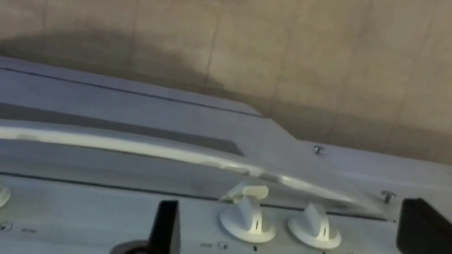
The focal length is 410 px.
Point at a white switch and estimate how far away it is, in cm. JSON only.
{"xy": [309, 225], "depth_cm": 43.0}
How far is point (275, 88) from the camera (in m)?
1.317
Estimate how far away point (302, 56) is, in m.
1.295
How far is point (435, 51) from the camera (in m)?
1.364
